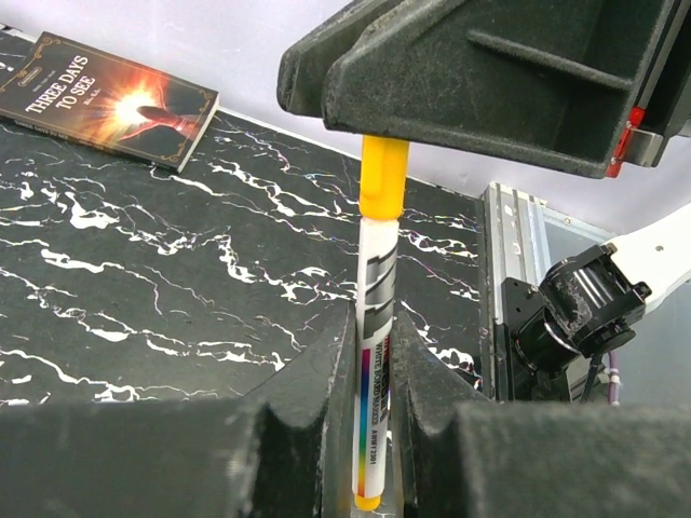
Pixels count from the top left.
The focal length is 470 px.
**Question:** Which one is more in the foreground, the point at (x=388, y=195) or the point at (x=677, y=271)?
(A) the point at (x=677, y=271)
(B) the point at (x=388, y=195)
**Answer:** B

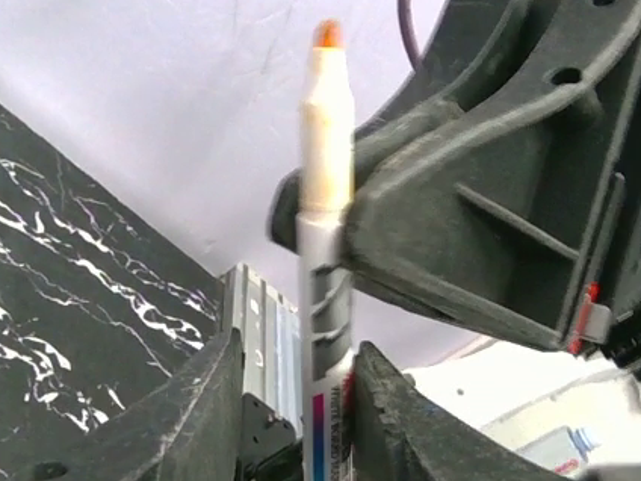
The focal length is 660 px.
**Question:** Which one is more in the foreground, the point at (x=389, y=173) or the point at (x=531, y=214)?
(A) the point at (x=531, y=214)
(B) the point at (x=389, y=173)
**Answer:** B

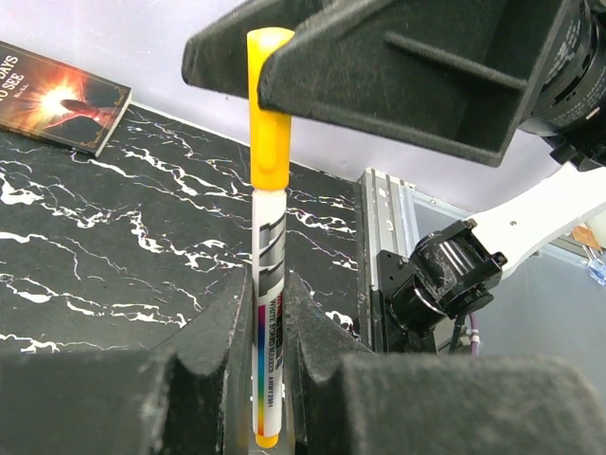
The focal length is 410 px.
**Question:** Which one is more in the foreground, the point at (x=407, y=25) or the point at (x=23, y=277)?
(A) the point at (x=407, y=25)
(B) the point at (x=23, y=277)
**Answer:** A

